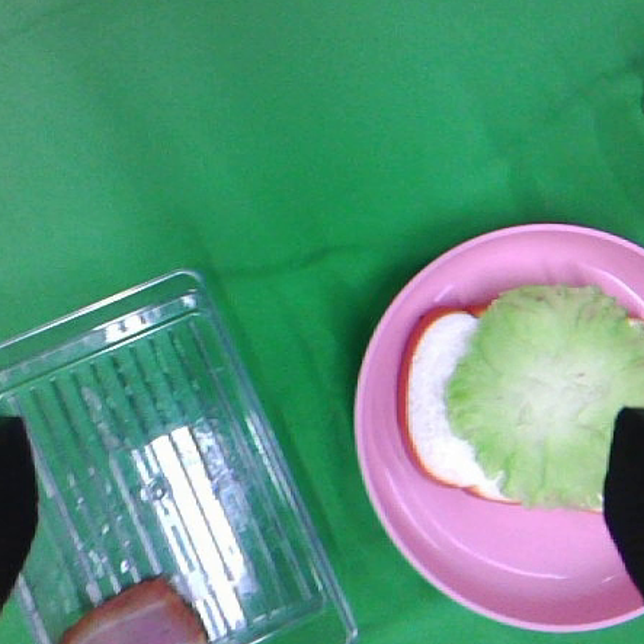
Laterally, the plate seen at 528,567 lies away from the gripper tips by 11.3 centimeters to the right.
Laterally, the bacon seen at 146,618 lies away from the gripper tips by 8.5 centimeters to the left.
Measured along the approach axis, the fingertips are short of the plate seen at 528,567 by 19.9 centimeters.
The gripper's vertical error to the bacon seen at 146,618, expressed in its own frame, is 22.0 centimeters down.
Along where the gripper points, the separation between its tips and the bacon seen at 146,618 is 18.0 centimeters.
